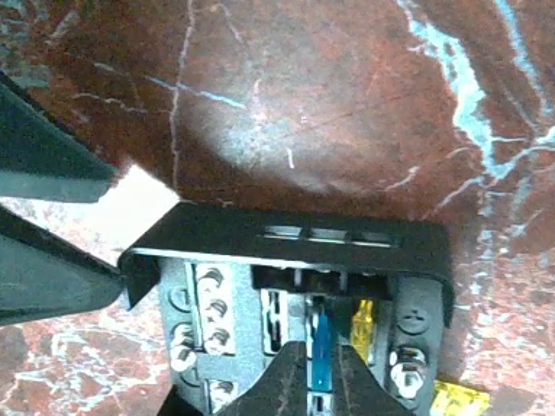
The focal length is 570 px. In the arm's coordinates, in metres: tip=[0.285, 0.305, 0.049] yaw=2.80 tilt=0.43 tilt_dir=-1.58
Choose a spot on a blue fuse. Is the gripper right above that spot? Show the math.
Blue fuse: pixel (319, 344)
Spot straight below the gripper: (307, 333)
Offset right in the picture ≈ 0.004 m
Offset up in the picture ≈ -0.003 m
Picture right, in the arm's axes = (cos(yaw), sin(yaw)) = (cos(2.80), sin(2.80)) = (-0.942, 0.335)
Picture up, in the arm's axes = (-sin(yaw), cos(yaw)) = (-0.335, -0.942)
Move = offset right × picture right + offset up × picture up = 0.004 × (-0.942, 0.335) + (-0.003) × (-0.335, -0.942) = (-0.003, 0.004) m
New position = tip + move = (0.285, 0.305) + (-0.003, 0.004) = (0.282, 0.309) m
Length of the move = √((-0.003)² + 0.004²) = 0.005 m
Lined up (within 0.02 m)? 0.005 < 0.02, so yes
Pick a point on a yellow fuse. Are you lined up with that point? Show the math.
Yellow fuse: pixel (362, 322)
Spot straight below the gripper: (307, 333)
Offset right in the picture ≈ 0.015 m
Offset up in the picture ≈ 0.004 m
Picture right, in the arm's axes = (cos(yaw), sin(yaw)) = (cos(2.80), sin(2.80)) = (-0.942, 0.335)
Picture up, in the arm's axes = (-sin(yaw), cos(yaw)) = (-0.335, -0.942)
Move = offset right × picture right + offset up × picture up = 0.015 × (-0.942, 0.335) + 0.004 × (-0.335, -0.942) = (-0.015, 0.001) m
New position = tip + move = (0.285, 0.305) + (-0.015, 0.001) = (0.270, 0.306) m
Length of the move = √((-0.015)² + 0.001²) = 0.015 m
Lined up (within 0.02 m)? 0.015 < 0.02, so yes
